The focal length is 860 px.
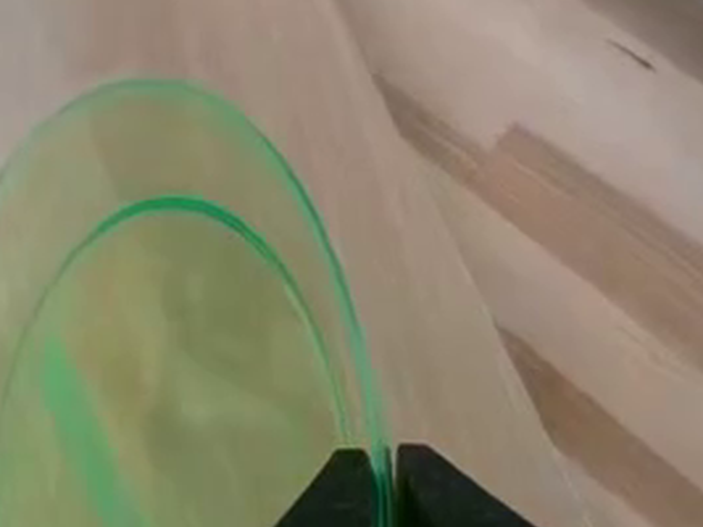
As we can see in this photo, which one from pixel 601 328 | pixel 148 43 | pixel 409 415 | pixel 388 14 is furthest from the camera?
pixel 388 14

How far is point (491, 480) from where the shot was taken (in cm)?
20.7

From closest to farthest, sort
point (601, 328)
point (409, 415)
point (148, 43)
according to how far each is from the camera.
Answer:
point (409, 415) < point (148, 43) < point (601, 328)

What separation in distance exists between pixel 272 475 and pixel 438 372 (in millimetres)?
48

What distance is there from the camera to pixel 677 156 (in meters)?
0.274

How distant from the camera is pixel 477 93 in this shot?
10.96 inches

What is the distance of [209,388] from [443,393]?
5.8cm

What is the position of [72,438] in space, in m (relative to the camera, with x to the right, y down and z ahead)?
(-0.070, 0.044, 0.208)

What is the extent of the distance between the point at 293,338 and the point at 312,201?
1.43 inches

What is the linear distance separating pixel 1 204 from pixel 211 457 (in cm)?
8.8

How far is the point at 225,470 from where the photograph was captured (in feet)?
0.673

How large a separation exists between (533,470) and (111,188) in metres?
0.129

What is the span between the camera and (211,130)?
0.228 metres

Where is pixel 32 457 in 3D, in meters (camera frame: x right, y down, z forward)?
(-0.080, 0.049, 0.207)

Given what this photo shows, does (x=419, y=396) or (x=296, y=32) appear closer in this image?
(x=419, y=396)

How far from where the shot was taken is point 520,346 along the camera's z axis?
0.259m

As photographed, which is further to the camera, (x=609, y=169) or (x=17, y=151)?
(x=609, y=169)

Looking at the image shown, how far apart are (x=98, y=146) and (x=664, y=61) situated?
177mm

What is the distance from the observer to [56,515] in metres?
0.203

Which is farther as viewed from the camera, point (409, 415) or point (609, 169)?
point (609, 169)

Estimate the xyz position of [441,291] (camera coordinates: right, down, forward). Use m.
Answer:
(0.022, 0.007, 0.218)

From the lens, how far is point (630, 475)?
0.250 m

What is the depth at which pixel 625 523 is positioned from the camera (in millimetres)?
246
